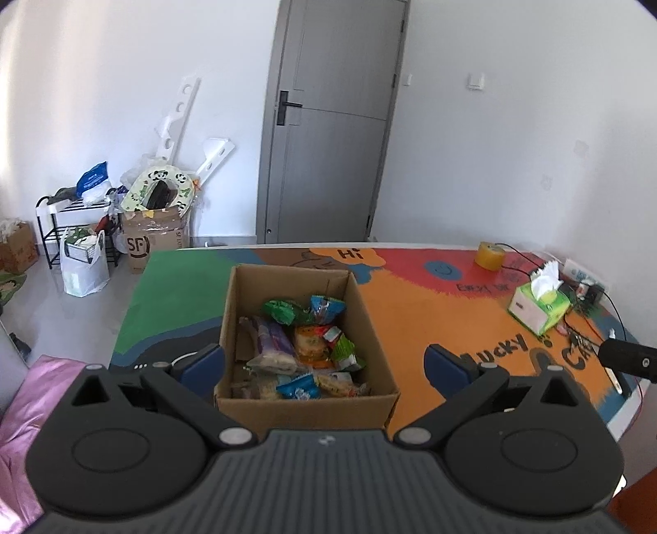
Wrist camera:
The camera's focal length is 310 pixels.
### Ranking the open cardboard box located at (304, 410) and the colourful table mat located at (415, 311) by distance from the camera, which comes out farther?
The colourful table mat.

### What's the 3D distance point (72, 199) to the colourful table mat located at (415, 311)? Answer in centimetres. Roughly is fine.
210 cm.

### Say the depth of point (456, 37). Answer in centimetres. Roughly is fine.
114 cm.

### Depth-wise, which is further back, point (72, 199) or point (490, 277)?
Point (72, 199).

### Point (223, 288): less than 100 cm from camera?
Yes.

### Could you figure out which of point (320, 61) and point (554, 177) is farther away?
Point (320, 61).

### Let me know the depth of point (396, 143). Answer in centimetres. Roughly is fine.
187 cm.

